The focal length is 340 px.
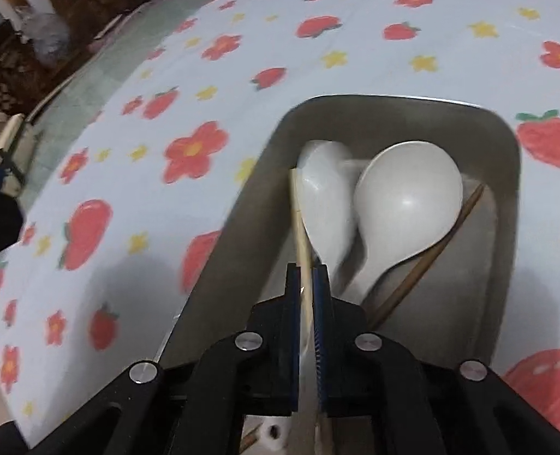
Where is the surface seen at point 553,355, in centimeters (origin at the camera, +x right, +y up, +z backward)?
(12.7, -6.6, -11.2)

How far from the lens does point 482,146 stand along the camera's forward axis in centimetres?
14.3

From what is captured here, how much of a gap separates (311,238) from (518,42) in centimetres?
25.6

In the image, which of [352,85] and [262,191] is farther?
[352,85]

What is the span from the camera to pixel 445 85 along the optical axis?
21.4 cm

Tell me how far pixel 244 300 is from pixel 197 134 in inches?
7.08

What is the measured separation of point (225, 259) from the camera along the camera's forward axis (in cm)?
15.6

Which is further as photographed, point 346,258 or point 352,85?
point 352,85

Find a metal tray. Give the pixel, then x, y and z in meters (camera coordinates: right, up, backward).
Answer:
(393, 105), at (0.059, 0.064, -0.160)

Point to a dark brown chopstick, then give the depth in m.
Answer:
(442, 245), 0.160 m

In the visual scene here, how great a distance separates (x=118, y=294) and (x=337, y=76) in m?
0.25

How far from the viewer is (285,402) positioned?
70mm

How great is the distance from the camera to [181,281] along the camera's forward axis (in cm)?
21.7

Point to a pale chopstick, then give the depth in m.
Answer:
(297, 223), 0.176 m

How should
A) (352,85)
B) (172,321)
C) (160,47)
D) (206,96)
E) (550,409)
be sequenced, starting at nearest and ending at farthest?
(550,409)
(172,321)
(352,85)
(206,96)
(160,47)

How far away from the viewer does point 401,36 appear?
26.1 centimetres

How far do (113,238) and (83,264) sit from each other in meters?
0.04

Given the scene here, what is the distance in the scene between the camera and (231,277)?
0.530ft

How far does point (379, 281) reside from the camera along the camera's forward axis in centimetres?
16.6

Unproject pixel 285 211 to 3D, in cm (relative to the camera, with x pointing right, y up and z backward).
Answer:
(0.3, 0.9, -19.2)
